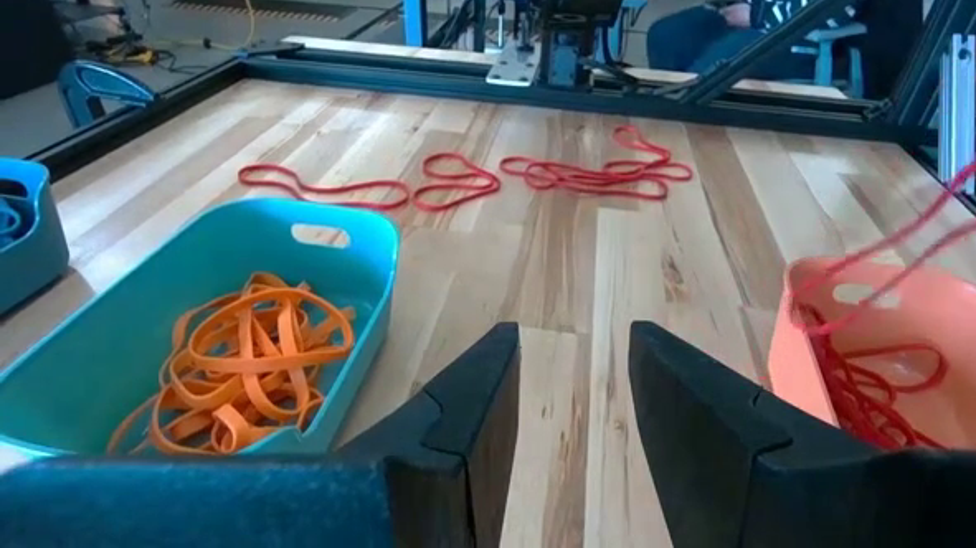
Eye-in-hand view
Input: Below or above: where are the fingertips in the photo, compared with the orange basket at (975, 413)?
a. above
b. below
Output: a. above
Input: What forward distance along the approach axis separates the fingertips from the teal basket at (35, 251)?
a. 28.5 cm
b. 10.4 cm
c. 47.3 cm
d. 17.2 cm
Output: d. 17.2 cm
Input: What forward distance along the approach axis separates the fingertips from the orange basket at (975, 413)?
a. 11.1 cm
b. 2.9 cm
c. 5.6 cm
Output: a. 11.1 cm
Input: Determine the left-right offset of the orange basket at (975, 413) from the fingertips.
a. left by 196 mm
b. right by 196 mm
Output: b. right by 196 mm
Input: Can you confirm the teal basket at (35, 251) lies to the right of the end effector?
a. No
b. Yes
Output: a. No
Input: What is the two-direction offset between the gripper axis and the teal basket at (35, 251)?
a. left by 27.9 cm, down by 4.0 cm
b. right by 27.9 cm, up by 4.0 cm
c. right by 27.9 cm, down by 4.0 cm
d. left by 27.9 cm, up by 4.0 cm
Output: a. left by 27.9 cm, down by 4.0 cm
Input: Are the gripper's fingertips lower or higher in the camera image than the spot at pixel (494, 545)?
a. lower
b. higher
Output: b. higher
